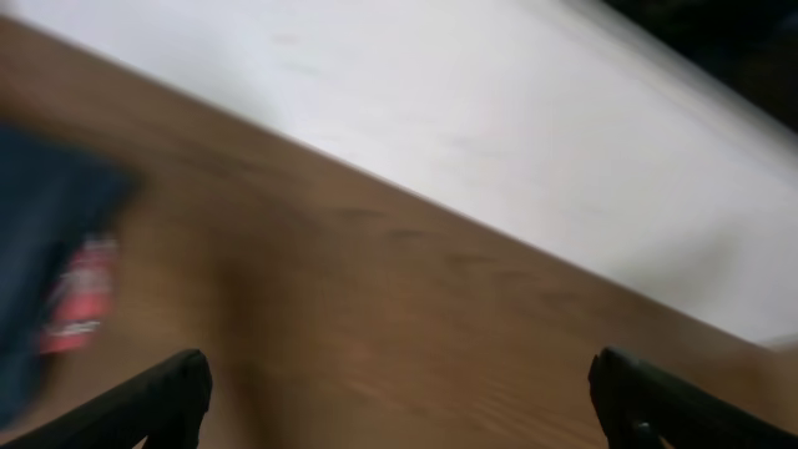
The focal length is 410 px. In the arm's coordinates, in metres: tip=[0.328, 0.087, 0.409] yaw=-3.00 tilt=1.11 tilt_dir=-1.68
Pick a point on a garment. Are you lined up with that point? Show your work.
Garment: pixel (65, 188)
Spot straight below the gripper: below the image
Error right in the image ≈ -0.179 m
Error up in the image ≈ 0.188 m
Image right, in the arm's axes = (cos(yaw), sin(yaw)) = (cos(-3.00), sin(-3.00)) = (-0.990, -0.141)
Image up, in the arm's axes = (-sin(yaw), cos(yaw)) = (0.141, -0.990)
Move = error right × image right + error up × image up = -0.179 × (-0.990, -0.141) + 0.188 × (0.141, -0.990) = (0.204, -0.161) m
New position = tip + move = (0.328, 0.087) + (0.204, -0.161) = (0.532, -0.074) m
Length of the move = √(0.204² + (-0.161)²) = 0.260 m
Lined up (within 0.02 m)? 0.260 ≥ 0.02, so no
